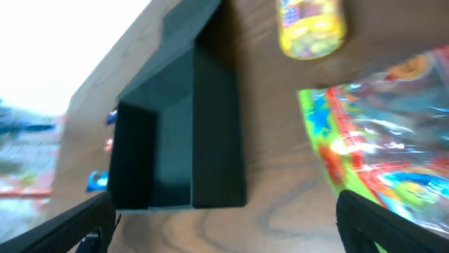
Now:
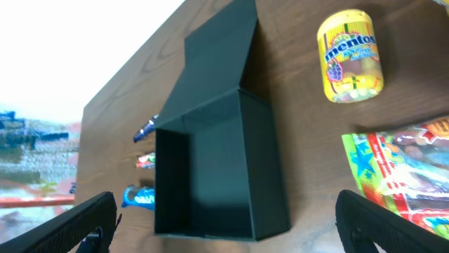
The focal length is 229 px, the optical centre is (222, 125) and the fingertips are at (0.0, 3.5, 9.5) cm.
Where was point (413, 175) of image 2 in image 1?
[371, 126]
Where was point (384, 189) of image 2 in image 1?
[340, 147]
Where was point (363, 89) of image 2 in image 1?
[322, 37]
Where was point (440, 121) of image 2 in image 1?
[401, 64]
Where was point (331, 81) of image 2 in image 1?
[286, 29]
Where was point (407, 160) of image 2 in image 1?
[365, 110]
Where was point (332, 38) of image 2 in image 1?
out of view
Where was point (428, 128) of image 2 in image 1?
[389, 71]
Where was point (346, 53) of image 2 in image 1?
out of view
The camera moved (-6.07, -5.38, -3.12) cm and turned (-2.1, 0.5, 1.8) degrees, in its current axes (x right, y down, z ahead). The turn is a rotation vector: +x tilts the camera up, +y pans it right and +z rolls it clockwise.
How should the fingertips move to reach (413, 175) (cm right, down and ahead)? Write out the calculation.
Same point in image 1: (371, 126)
Lens distortion: small
Without the rotation = (371, 126) rotated by (2.1, -0.5, -1.8) degrees = (368, 113)
Shift in y = 113 - 175 = -62 px
Pixels from centre = 113 - 125 = -12 px
Depth = (focal length · move down - pixels from centre · move ahead) / shift = (229 · (-5.38) - (-12) · (-3.12)) / (-62) = (-1232.02 - 37.44) / (-62) = -1269.46 / (-62) = 20.5 cm
Right of the camera ≈ 17.4 cm
Down from the camera ≈ 4.5 cm
Offset = (right, down, depth) - fingertips = (17.4, 4.5, 20.5) - (0.0, 3.5, 9.5) = (17.4, 1.0, 11.0) cm
Between the fingers? no
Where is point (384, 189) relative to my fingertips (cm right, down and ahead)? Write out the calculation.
Same point in image 1: (340, 147)
Lens distortion: small
Without the rotation = (340, 147) rotated by (2.1, -0.5, -1.8) degrees = (338, 135)
Shift in y = 135 - 189 = -54 px
Pixels from centre = 135 - 125 = 10 px
Depth = (focal length · move down - pixels from centre · move ahead) / shift = (229 · (-5.38) - 10 · (-3.12)) / (-54) = (-1232.02 - (-31.2)) / (-54) = -1200.82 / (-54) = 22.2 cm
Right of the camera ≈ 15.9 cm
Down from the camera ≈ 6.3 cm
Offset = (right, down, depth) - fingertips = (15.9, 6.3, 22.2) - (0.0, 3.5, 9.5) = (15.9, 2.8, 12.7) cm
Between the fingers? no
